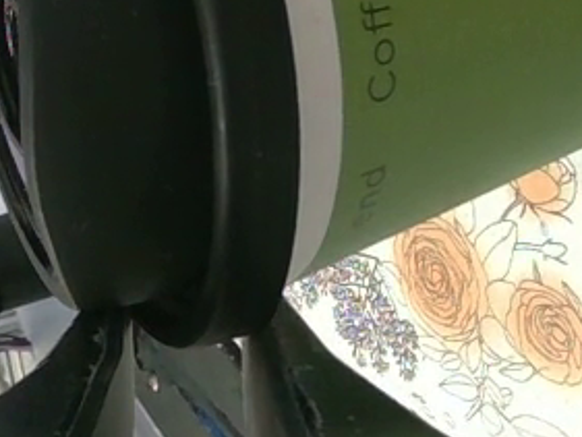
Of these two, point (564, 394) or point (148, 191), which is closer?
point (148, 191)

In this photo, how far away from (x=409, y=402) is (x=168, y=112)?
0.221 meters

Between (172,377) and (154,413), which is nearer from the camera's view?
(172,377)

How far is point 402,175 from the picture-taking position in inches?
4.48

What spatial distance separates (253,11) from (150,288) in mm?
36

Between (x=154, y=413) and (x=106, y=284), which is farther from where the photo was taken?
(x=154, y=413)

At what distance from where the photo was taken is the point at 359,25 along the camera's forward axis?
99 millimetres

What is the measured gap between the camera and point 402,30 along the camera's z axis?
0.103 metres

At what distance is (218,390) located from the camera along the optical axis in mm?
441

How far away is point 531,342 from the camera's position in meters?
0.237

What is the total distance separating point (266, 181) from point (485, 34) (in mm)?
36

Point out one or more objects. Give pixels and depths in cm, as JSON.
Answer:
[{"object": "black lid", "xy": [146, 19], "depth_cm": 9.1}]

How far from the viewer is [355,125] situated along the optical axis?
102mm

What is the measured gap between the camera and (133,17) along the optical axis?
90 mm

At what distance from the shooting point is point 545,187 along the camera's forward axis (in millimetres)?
216

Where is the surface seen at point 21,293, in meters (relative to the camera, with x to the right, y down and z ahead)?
(-0.171, 0.047, 0.555)

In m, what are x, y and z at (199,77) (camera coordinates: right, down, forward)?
(-0.010, -0.015, 0.094)

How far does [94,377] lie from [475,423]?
0.190 m
